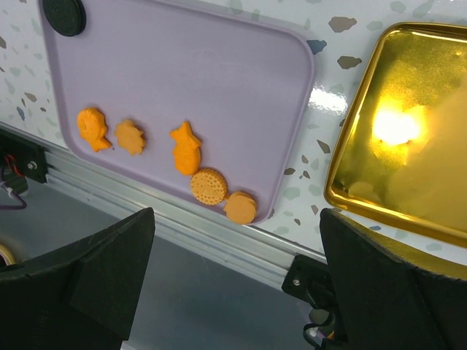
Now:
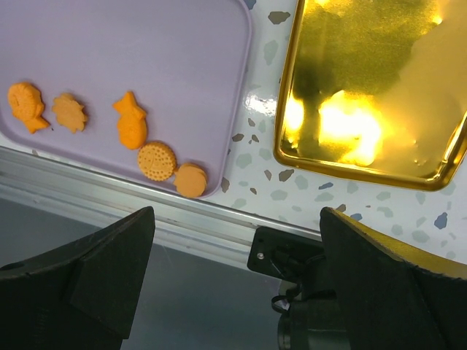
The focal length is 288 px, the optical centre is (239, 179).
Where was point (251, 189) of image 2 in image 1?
[295, 219]
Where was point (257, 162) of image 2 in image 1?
[306, 196]
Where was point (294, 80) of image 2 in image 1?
[357, 124]
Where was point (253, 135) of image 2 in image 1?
[305, 171]
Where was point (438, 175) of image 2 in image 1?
out of view
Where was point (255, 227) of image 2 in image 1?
[293, 254]
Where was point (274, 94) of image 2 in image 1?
[332, 136]
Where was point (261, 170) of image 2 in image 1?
[308, 205]
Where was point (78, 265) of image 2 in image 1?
on the gripper
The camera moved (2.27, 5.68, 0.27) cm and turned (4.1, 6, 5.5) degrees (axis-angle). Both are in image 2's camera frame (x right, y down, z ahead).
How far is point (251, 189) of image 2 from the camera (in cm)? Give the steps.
In image 1: (295, 219)
Lens distortion: small
Without the rotation = (295, 219) rotated by (-4.1, -6, -5.5) degrees = (269, 235)
Disparity in y = 235 - 189 = 46 px
Pixels from centre = 235 - 179 = 56 px
Depth = (focal length * move down - pixels from centre * move ahead) / disparity = (288 * 5.68 - 56 * 0.27) / 46 = (1635.84 - 15.12) / 46 = 1620.72 / 46 = 35.2 cm
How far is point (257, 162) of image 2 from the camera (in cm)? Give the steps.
In image 1: (306, 196)
Lens distortion: small
Without the rotation = (306, 196) rotated by (-4.1, -6, -5.5) degrees = (277, 211)
Disparity in y = 211 - 162 = 49 px
Pixels from centre = 211 - 179 = 32 px
Depth = (focal length * move down - pixels from centre * move ahead) / disparity = (288 * 5.68 - 32 * 0.27) / 49 = (1635.84 - 8.64) / 49 = 1627.2 / 49 = 33.2 cm
